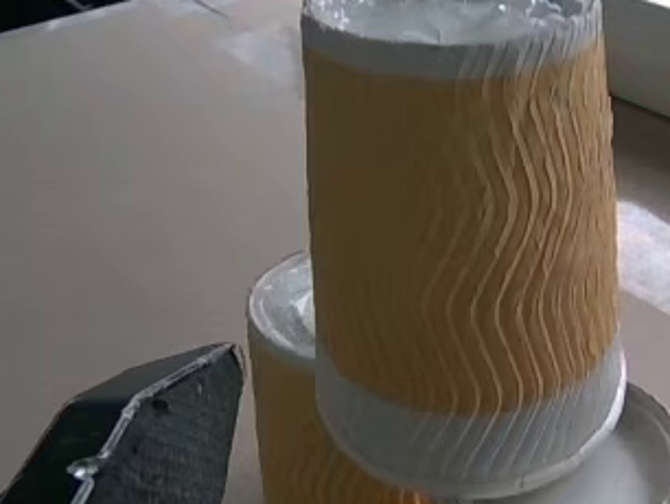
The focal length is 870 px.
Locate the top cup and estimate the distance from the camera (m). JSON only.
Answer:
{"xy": [463, 215], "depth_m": 0.138}

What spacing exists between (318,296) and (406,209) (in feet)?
0.109

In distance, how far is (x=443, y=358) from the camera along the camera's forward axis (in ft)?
0.488

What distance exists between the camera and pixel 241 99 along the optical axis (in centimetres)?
54.7

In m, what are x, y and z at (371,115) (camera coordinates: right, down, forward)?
(0.006, -0.022, 0.138)

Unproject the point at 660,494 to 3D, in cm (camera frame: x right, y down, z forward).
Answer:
(6.2, 4.7, 15.8)

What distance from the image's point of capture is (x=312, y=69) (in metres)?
0.149

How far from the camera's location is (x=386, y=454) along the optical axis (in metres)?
0.162

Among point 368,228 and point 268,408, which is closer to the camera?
point 368,228

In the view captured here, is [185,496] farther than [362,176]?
No

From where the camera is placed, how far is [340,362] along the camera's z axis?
0.540 feet

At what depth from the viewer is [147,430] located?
80 millimetres

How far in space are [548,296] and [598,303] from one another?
15 mm

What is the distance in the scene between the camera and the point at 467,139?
5.26 inches

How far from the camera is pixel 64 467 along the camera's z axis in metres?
0.072

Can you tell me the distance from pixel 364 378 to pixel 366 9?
6.5cm

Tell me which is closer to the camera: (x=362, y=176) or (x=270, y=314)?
(x=362, y=176)

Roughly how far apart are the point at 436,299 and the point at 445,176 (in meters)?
0.022
